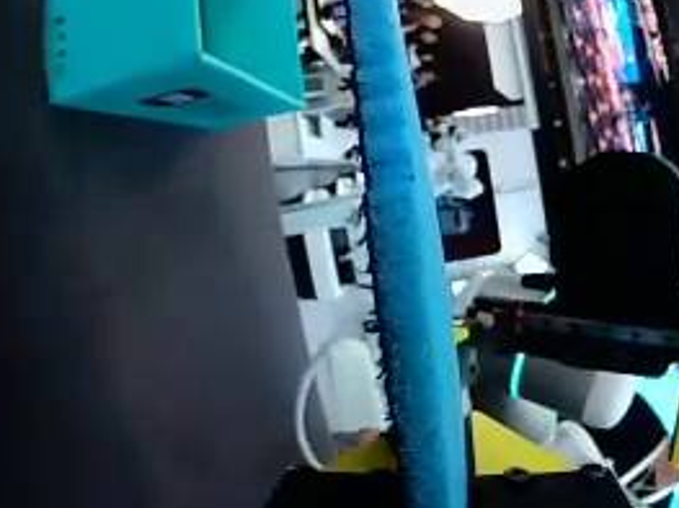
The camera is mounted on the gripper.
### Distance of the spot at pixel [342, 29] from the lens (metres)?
2.218m or so.

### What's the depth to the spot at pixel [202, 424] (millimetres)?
The depth is 568mm.

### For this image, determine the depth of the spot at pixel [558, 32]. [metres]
The spot at pixel [558, 32] sits about 5.912m away.

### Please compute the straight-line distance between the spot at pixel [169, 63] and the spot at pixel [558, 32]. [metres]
Just about 6.722m.

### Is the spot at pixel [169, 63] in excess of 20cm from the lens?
yes

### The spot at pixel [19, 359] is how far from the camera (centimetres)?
It's about 31.7cm away.

